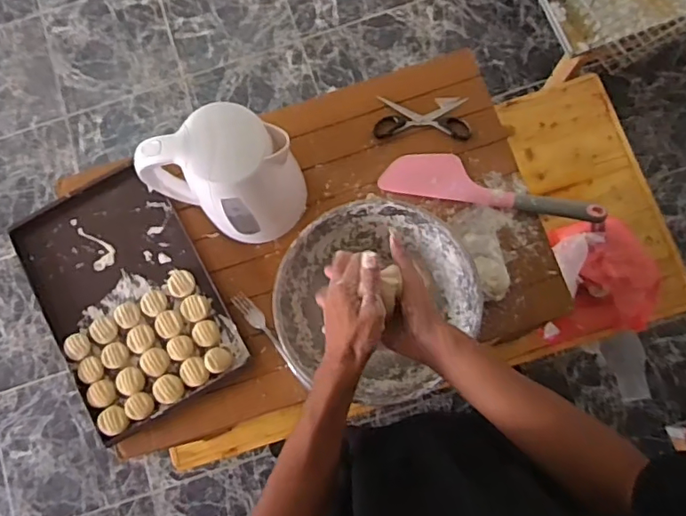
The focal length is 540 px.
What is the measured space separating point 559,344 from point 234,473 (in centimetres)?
92.9

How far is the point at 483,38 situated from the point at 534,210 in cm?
114.9

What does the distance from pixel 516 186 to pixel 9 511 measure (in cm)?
156.6

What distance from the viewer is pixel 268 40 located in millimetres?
1732

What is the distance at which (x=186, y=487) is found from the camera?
149.1 cm

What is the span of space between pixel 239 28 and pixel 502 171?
1.227 metres

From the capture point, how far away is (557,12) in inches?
52.51

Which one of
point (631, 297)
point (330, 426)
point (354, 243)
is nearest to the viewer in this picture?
point (330, 426)

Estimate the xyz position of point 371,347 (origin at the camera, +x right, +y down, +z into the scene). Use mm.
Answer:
(32, 98, 590)

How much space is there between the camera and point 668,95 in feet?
5.303

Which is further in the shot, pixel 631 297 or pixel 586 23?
pixel 586 23

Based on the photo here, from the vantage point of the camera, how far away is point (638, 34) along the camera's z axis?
1.283m

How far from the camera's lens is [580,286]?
3.880 ft

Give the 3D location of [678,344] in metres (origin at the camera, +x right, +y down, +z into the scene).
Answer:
(0.936, 0.242, 1.508)

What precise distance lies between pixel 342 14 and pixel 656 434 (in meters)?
1.536

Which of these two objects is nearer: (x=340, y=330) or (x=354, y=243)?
(x=340, y=330)

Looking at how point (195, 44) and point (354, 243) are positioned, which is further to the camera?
point (195, 44)

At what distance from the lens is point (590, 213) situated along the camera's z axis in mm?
777

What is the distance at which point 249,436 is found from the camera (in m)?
1.213

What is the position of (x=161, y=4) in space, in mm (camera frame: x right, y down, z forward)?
(-603, -842, 1793)

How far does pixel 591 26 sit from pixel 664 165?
576 mm

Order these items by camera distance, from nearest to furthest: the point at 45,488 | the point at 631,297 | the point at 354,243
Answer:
the point at 354,243 → the point at 631,297 → the point at 45,488

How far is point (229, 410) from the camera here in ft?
2.578
